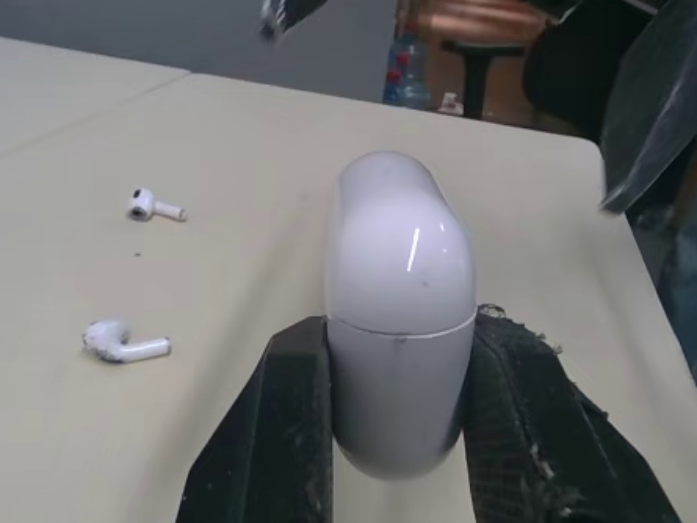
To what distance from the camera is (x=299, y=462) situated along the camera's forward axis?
6.4cm

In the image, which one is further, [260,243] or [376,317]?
[260,243]

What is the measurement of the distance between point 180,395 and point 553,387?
168 mm

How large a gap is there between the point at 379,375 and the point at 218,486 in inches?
1.00

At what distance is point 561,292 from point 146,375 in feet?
0.66

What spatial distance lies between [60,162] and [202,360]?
0.22 m

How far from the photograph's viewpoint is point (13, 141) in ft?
1.32

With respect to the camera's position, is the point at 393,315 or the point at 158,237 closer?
the point at 393,315

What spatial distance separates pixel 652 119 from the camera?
9.7 centimetres

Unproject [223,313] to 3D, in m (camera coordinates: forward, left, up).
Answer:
(0.258, 0.052, -0.022)

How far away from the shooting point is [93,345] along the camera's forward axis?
0.711 feet

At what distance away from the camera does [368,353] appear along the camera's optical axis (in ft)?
0.26

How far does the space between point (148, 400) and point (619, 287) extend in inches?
9.46

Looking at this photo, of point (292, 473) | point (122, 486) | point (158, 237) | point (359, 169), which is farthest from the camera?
point (158, 237)

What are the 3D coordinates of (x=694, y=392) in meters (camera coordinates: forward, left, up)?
(0.252, -0.143, -0.054)

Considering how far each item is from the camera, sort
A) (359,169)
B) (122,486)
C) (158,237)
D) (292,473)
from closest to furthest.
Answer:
(292,473), (359,169), (122,486), (158,237)

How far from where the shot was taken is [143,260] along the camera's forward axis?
0.29m

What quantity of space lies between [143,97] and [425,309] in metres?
0.50

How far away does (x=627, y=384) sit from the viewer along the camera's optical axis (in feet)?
0.82

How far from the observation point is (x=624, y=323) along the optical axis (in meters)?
0.29

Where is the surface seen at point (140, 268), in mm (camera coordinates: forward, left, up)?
(282, 95, -4)

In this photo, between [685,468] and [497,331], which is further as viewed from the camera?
[685,468]

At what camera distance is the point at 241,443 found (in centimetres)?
6.6
